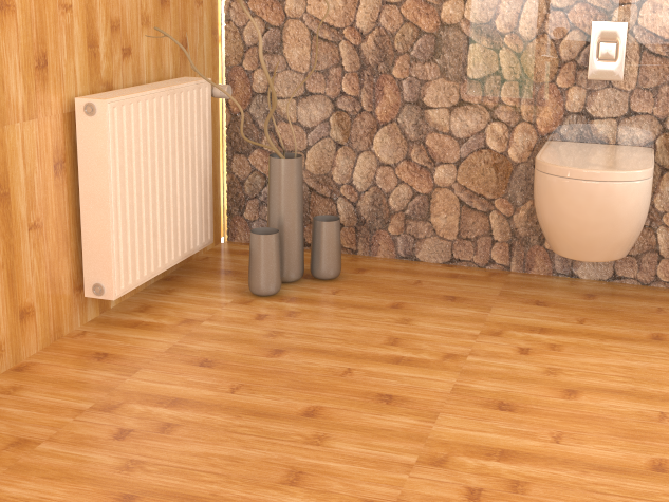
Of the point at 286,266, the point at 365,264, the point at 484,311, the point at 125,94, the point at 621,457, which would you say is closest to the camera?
the point at 621,457

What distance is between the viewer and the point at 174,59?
328 centimetres

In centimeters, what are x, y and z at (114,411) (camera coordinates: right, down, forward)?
(-54, 39, 235)

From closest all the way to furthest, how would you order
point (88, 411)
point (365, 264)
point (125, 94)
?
point (88, 411)
point (125, 94)
point (365, 264)

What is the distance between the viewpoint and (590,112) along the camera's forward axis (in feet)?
10.6

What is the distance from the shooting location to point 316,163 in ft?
11.8

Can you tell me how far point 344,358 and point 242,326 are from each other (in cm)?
40

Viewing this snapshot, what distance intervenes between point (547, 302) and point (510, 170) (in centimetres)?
52

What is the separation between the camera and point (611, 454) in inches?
85.0

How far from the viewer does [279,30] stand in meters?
3.50

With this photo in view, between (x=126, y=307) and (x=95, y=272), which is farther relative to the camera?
(x=126, y=307)

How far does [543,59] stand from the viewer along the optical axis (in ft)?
10.6

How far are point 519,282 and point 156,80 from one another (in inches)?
57.4

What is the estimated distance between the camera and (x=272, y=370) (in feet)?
8.54

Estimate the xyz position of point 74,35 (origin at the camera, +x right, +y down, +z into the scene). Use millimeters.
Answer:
(-746, -620, 2702)

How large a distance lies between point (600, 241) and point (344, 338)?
0.87m

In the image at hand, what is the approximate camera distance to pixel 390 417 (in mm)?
2331

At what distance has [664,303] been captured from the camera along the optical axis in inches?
125

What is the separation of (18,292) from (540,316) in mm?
1593

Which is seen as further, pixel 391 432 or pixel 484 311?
pixel 484 311

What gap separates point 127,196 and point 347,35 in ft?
3.58

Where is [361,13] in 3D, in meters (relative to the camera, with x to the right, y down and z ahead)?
(0.10, -0.87, 3.39)

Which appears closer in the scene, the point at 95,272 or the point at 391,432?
the point at 391,432
